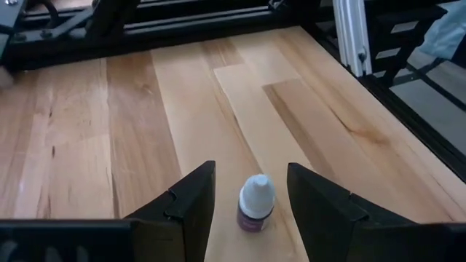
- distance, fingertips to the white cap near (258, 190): 8 mm
